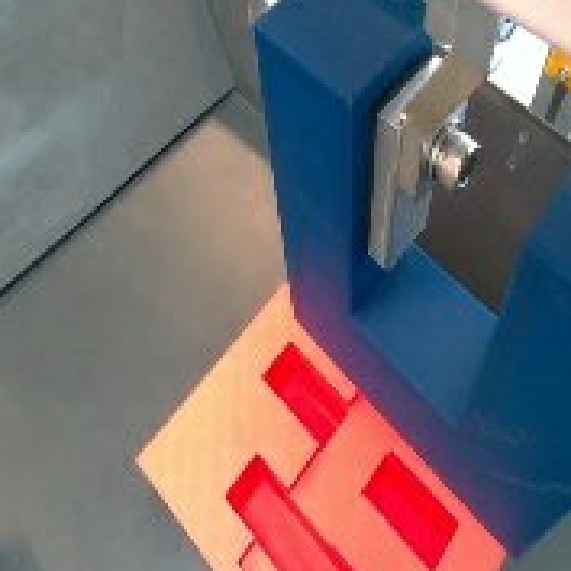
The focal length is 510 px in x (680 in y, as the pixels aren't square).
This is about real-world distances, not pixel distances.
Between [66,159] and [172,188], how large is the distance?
106 mm

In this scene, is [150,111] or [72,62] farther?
[150,111]

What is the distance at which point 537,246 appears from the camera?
85 millimetres

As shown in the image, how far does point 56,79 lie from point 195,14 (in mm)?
158

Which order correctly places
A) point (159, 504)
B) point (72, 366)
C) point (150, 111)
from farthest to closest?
point (150, 111)
point (72, 366)
point (159, 504)

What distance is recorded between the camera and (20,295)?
1.660ft

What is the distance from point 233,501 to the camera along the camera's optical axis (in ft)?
1.243

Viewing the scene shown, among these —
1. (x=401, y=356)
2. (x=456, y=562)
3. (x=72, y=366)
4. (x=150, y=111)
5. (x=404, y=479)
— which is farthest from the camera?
(x=150, y=111)

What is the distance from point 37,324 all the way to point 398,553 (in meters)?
0.365

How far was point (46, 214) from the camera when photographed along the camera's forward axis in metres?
0.521

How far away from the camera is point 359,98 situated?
0.339 ft

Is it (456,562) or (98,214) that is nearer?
(456,562)

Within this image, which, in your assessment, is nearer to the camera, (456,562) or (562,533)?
(456,562)

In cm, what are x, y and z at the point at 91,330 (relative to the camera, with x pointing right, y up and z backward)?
(-18.1, -3.2, -48.6)

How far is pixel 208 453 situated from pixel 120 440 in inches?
4.15

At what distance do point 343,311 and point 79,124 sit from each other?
0.460 meters

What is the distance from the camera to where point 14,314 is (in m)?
0.498

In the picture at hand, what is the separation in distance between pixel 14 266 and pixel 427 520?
0.424 meters

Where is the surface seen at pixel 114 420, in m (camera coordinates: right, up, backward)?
(-0.148, -0.089, -0.447)

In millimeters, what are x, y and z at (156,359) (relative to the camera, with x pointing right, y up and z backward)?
(-117, -51, -470)

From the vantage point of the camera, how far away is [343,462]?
375 millimetres

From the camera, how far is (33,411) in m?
0.455

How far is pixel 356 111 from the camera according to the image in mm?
104
